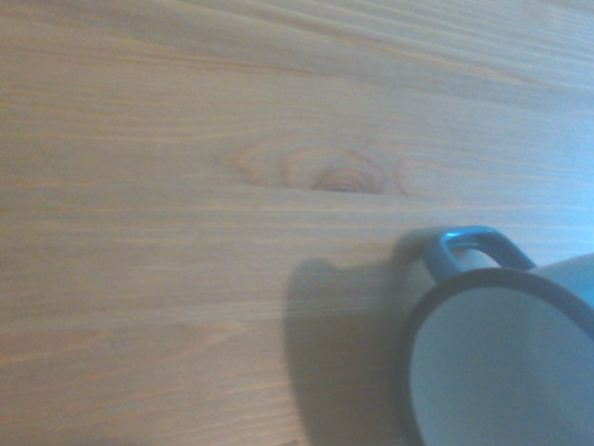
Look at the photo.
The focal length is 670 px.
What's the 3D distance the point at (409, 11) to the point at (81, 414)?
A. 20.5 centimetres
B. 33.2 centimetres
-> A. 20.5 centimetres
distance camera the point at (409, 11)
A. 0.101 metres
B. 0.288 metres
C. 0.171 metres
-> B. 0.288 metres
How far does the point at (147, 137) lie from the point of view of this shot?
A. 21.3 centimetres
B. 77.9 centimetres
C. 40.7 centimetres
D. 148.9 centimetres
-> A. 21.3 centimetres
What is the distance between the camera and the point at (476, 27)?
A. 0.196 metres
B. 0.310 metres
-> B. 0.310 metres
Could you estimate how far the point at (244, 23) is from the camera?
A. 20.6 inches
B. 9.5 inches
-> B. 9.5 inches
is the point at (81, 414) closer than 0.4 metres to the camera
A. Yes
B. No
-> A. Yes
